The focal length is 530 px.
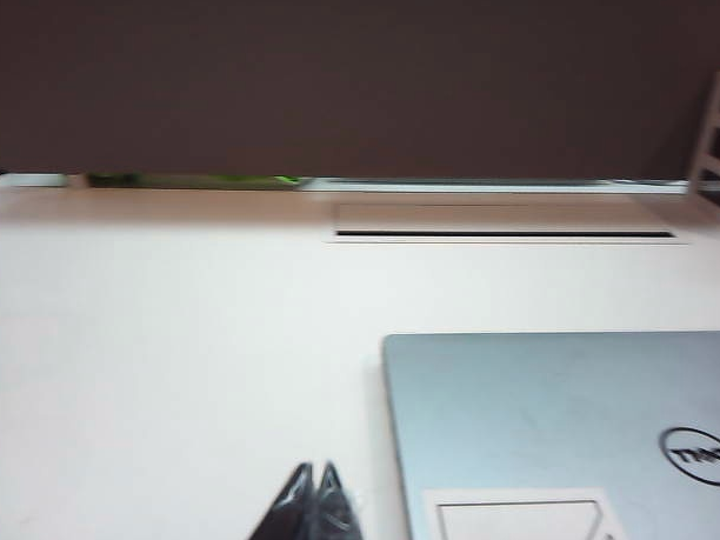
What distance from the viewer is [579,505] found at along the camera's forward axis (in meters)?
0.260

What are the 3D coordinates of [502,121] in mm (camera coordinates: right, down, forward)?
(171, -177, 638)

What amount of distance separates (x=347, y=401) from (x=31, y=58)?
0.535 m

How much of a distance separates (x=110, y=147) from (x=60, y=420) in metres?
0.417

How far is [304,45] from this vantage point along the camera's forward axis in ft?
1.932

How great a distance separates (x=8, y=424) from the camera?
32.4 cm

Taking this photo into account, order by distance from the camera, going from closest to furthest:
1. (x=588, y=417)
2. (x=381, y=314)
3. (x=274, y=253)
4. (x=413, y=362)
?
(x=588, y=417) < (x=413, y=362) < (x=381, y=314) < (x=274, y=253)

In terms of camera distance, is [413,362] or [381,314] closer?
[413,362]

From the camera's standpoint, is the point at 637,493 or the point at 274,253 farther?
the point at 274,253

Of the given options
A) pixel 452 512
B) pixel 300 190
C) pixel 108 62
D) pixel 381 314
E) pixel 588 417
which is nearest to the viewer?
pixel 452 512

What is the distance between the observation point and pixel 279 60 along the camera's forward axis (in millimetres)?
597

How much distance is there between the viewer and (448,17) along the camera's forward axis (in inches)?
22.68

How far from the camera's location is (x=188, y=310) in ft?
1.443

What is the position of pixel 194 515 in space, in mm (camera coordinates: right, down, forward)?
(-83, 124, 271)

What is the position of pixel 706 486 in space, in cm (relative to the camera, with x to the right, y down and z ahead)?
(17.8, 11.1, 27.1)

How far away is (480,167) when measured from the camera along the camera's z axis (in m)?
0.668

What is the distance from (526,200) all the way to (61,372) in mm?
548

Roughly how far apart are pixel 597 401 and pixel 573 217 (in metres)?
0.363

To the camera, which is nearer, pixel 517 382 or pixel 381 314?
pixel 517 382

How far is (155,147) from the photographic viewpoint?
65.0 centimetres

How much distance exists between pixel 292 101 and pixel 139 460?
0.442m

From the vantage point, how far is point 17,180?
69.9 centimetres

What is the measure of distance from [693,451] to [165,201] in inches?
22.85
